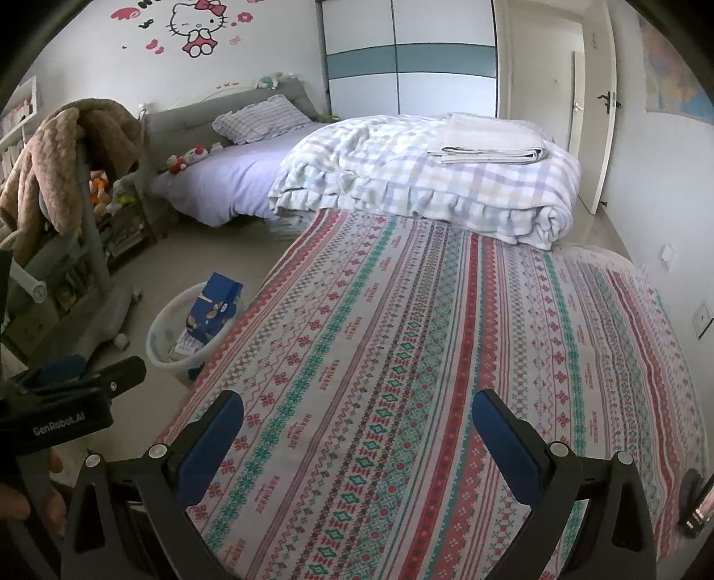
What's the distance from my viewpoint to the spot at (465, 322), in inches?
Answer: 12.9 inches
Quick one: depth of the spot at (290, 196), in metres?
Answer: 0.605 metres
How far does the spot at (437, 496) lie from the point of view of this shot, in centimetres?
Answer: 18.6 centimetres
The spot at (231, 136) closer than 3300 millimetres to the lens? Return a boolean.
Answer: true
